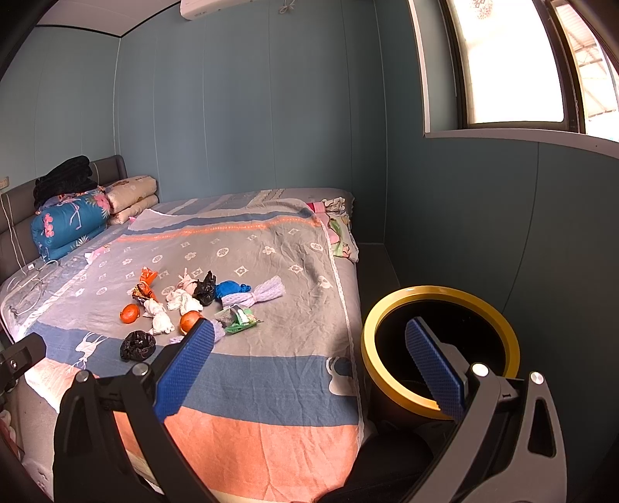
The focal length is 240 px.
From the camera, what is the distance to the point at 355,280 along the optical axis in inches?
26.23

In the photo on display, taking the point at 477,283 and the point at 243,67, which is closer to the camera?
the point at 477,283

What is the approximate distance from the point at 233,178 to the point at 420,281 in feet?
5.330

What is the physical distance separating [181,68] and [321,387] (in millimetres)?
2486

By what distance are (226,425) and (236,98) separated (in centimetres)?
204.3

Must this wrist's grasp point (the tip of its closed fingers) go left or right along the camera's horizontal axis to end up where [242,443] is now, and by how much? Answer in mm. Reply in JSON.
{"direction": "left", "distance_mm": 92}

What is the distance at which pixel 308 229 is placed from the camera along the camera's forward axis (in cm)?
83.0

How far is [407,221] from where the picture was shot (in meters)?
1.249

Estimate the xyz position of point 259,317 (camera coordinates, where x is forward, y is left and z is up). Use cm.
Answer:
(49.0, 11.2, -14.3)

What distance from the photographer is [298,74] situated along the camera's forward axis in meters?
1.452

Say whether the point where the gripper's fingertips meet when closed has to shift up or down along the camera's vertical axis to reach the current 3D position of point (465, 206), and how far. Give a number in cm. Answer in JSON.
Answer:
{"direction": "up", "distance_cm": 16.9}

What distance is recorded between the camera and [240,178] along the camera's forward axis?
1868 mm

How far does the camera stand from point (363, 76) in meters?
1.407

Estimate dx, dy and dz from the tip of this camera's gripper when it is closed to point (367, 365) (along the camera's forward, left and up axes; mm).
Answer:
(157, -74, -117)

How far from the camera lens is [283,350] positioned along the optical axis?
393mm

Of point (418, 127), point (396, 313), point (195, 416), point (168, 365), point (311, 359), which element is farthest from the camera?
point (418, 127)

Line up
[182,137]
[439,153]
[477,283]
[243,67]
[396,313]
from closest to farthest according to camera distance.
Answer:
[396,313], [477,283], [439,153], [243,67], [182,137]

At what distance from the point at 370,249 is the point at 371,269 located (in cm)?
31.7

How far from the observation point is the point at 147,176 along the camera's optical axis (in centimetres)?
181.1

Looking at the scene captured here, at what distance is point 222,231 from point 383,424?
0.865 m

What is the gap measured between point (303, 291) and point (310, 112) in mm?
1533

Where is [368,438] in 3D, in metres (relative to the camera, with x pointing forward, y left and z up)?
(0.252, -0.081, -0.265)

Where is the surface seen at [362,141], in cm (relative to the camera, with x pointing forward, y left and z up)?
(163.6, -38.4, 82.5)

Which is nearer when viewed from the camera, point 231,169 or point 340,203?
point 340,203

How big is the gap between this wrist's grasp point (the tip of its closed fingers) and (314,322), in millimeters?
342

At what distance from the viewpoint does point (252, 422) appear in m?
0.259

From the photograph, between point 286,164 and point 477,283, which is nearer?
point 477,283
